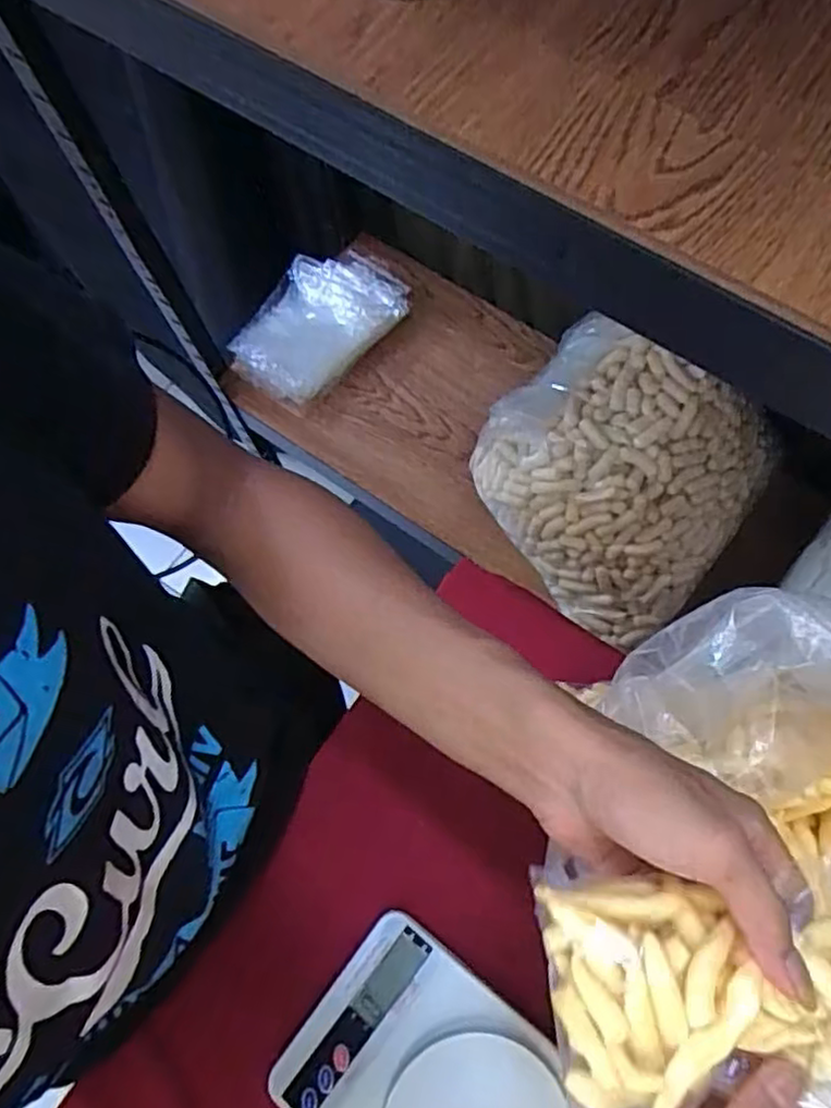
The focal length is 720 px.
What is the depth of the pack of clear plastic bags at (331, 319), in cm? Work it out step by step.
Opposite edges: (371, 260), (269, 395)
Physical size ~ 20.3 cm
Apparent size = sqrt((371 - 269)**2 + (395 - 260)**2) = 169 px
Distance from the camera = focal length * physical size / apparent size = 720 * 20.3 / 169 = 86.5 cm
